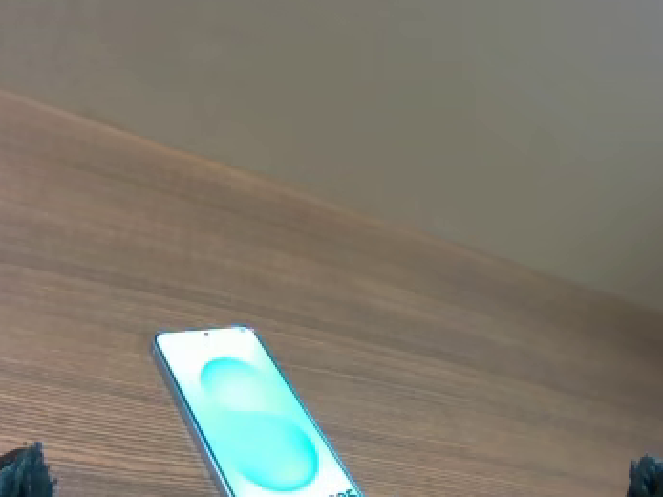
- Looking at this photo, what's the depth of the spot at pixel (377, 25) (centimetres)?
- 57.0cm.
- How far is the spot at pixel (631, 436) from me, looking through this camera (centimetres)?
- 51.2cm.
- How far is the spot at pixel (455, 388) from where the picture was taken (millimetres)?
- 459mm.
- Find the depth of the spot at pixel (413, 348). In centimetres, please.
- 48.0cm.
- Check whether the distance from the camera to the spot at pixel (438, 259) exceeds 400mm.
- Yes.
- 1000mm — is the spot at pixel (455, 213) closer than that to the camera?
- Yes.
